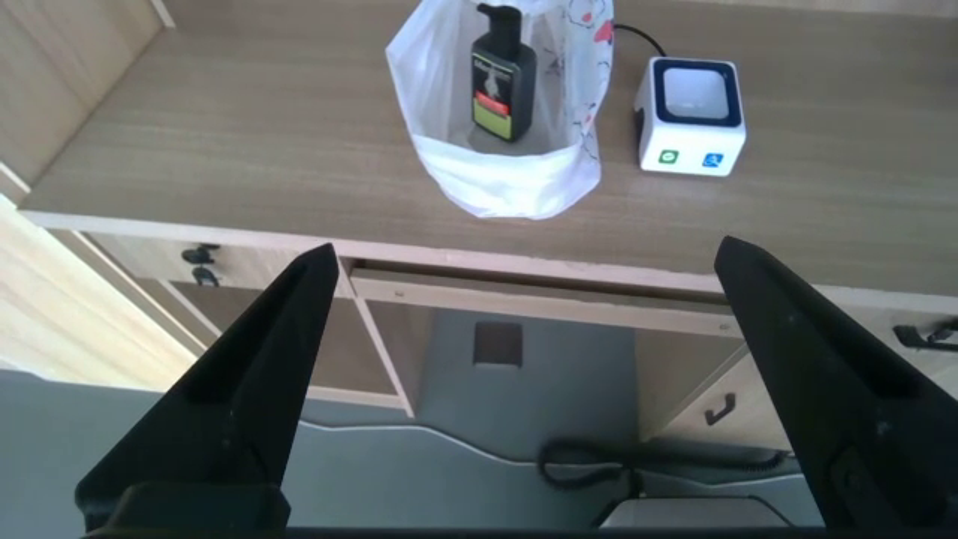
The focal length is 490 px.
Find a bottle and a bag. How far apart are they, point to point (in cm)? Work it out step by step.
Bottle: pixel (503, 59), depth ≈ 46.1 cm
Bag: pixel (524, 178), depth ≈ 41.0 cm
Difference across the image ≈ 12.5 cm
Depth difference = 46.1 - 41.0 = 5.1 cm
Distance = sqrt(difference across the image^2 + depth difference^2) = sqrt(12.5^2 + 5.1^2) = 13.5 cm
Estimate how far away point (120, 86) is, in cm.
58.3
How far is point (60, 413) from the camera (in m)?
1.103
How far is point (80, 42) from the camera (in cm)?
53.6
